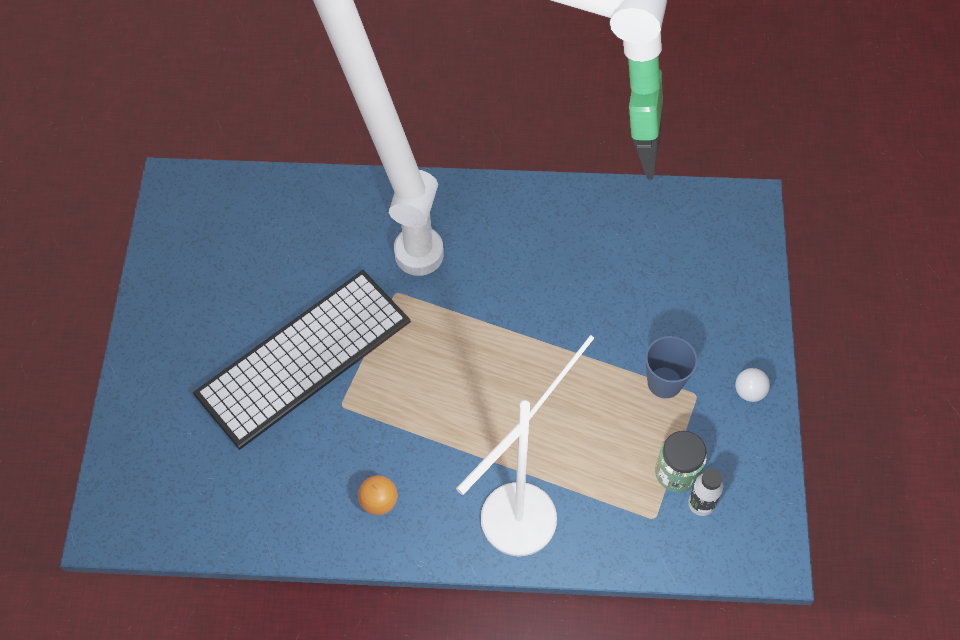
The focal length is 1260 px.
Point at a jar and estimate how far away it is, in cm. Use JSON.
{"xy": [680, 461], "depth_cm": 191.4}
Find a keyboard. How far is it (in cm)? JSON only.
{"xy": [301, 359], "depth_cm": 209.1}
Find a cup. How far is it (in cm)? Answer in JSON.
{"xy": [669, 365], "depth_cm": 208.5}
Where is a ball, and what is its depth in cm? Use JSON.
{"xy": [752, 384], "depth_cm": 202.3}
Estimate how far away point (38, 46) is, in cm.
324.1
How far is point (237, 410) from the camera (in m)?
2.048
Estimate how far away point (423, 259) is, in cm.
216.0
